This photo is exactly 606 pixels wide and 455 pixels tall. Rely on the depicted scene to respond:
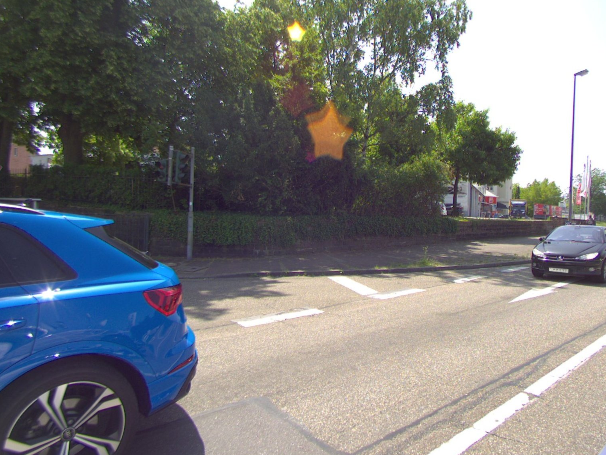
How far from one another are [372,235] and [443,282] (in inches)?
299

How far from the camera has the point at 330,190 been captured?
1676 cm

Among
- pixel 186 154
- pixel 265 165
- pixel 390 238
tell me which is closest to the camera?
pixel 186 154

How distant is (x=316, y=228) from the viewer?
14.7 meters

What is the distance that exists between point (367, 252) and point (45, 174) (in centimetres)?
1376

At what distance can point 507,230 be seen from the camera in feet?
83.5

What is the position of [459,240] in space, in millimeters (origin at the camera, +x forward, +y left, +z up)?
(21259, -8562, -679)

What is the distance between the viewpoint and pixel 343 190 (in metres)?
18.1

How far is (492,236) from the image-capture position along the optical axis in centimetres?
2398

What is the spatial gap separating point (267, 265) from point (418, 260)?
4.85m

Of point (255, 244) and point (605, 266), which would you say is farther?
point (255, 244)

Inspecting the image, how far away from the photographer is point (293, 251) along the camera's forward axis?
46.0 feet

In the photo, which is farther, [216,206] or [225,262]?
[216,206]

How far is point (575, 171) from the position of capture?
23.3 m

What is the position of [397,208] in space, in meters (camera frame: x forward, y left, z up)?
(18.13, -4.37, 0.82)

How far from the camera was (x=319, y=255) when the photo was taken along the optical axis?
13.8 m

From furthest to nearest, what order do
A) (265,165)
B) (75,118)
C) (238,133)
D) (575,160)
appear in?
1. (575,160)
2. (75,118)
3. (265,165)
4. (238,133)

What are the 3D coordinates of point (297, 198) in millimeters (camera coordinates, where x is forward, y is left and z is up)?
(14737, 200, 1028)

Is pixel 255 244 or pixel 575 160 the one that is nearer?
pixel 255 244

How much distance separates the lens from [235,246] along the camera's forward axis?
13521 millimetres

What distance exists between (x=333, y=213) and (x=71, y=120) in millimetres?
11694

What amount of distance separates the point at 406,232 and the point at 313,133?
281 inches

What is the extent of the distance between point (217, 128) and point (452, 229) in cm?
1327
